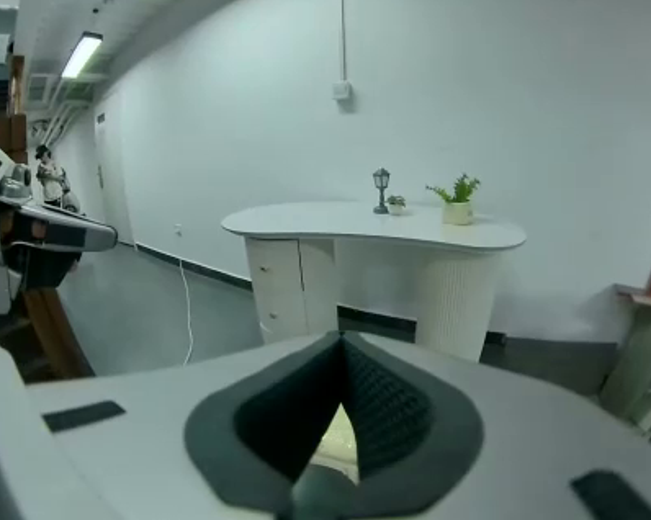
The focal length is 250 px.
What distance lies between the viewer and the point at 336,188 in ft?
3.965

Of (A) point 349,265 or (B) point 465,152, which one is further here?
(A) point 349,265

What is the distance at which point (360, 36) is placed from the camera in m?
0.829

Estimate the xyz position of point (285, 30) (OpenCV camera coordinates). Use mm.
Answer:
(-235, -1175, 946)

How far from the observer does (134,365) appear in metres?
1.256

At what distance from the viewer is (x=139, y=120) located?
1.784 m

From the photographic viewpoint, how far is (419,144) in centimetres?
94.7

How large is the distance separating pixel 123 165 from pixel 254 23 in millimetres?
2209

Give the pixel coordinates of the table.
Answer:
(372, 228)

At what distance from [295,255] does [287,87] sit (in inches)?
35.06

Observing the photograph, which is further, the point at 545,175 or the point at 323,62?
the point at 323,62

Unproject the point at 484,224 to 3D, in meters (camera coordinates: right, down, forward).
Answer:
(0.534, -0.102, 0.732)

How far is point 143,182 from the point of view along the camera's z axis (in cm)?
207.2

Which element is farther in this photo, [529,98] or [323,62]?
[323,62]

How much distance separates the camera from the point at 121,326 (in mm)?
1565

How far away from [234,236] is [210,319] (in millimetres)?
598

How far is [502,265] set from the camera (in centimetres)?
99.7

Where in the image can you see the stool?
(334,443)

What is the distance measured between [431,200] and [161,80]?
7.269 ft
